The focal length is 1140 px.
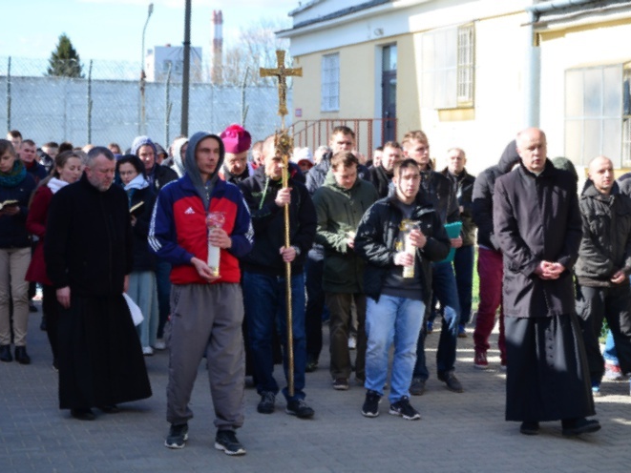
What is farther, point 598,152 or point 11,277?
point 598,152

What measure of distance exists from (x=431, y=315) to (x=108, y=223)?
5268 millimetres

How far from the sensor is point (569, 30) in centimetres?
1681

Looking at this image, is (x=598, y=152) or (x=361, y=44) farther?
(x=361, y=44)

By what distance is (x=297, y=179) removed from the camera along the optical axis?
944cm

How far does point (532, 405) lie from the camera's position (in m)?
8.28

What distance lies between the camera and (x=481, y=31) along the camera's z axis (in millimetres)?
19174

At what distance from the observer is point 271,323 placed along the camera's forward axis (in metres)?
9.04

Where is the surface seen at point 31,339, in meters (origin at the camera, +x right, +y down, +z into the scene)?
(-3.13, 1.13, 12.48)

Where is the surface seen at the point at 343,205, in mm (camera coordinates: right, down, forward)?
(244, -273, 10019)

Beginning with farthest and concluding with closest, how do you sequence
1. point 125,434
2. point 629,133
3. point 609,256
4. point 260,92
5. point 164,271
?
point 260,92 → point 629,133 → point 164,271 → point 609,256 → point 125,434

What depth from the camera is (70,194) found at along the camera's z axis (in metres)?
8.85

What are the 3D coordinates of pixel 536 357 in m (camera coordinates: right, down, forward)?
(1.62, 0.89, 8.38)

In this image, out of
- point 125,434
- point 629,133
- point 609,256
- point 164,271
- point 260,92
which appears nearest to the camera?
point 125,434

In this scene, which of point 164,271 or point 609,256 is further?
point 164,271

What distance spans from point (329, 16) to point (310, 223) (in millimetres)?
16260

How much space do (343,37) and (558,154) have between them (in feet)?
28.9

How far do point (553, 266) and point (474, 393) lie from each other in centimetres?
200

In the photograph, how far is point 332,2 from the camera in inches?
990

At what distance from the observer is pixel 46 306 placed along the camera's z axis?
10.5m

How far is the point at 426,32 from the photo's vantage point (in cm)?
2088

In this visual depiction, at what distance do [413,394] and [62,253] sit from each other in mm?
3183

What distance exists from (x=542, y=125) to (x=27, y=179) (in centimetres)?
891
